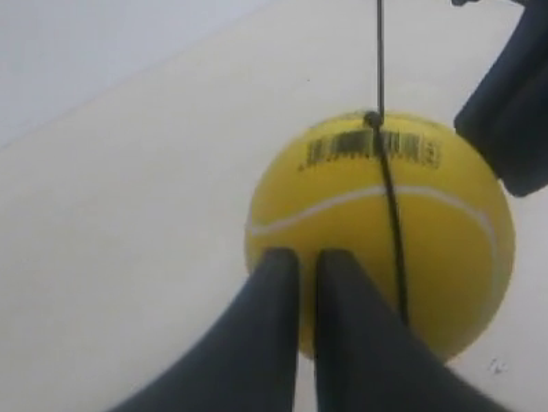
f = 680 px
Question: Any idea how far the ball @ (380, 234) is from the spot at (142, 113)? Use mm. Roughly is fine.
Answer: 503

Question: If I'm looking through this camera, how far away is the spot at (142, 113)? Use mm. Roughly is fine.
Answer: 604

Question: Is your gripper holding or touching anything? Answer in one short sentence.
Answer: I can't see my dark gripper fingers clearly holding anything, though the ball is right by their tips.

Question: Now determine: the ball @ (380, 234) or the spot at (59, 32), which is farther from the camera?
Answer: spot at (59, 32)

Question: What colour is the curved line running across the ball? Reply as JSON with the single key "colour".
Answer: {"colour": "white"}

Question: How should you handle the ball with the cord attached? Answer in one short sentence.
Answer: Grip the ball gently around its sides and avoid snagging or pulling the cord.

